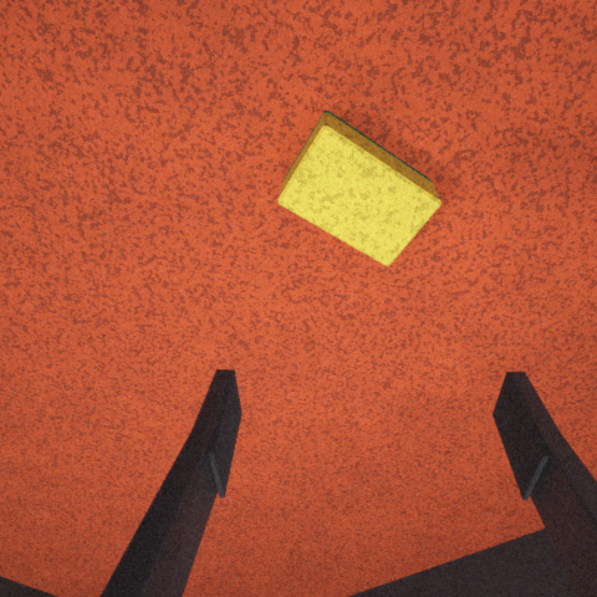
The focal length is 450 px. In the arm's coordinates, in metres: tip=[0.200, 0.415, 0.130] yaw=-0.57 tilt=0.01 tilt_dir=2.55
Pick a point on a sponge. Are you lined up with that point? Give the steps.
Sponge: pixel (357, 190)
Spot straight below the gripper: (354, 178)
Error right in the image ≈ 0.002 m
Error up in the image ≈ -0.009 m
Image right, in the arm's axes = (cos(yaw), sin(yaw)) = (cos(-0.57), sin(-0.57)) = (0.842, -0.540)
Image up, in the arm's axes = (-sin(yaw), cos(yaw)) = (0.540, 0.842)
Move = error right × image right + error up × image up = 0.002 × (0.842, -0.540) + (-0.009) × (0.540, 0.842) = (-0.003, -0.009) m
New position = tip + move = (0.200, 0.415) + (-0.003, -0.009) = (0.197, 0.406) m
Length of the move = √((-0.003)² + (-0.009)²) = 0.009 m
Lined up (within 0.02 m)? 0.009 < 0.02, so yes
